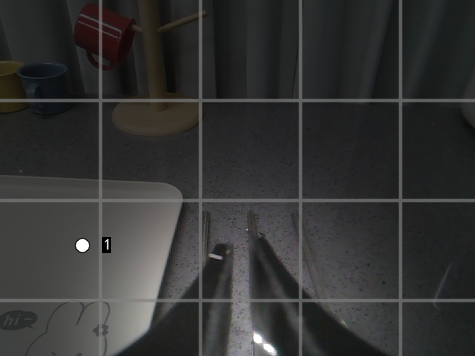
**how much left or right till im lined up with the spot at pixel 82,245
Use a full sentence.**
The TCP must translate sideways to align with the spot at pixel 82,245, by 6.2in to the left.

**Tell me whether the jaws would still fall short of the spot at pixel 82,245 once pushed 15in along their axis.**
No.

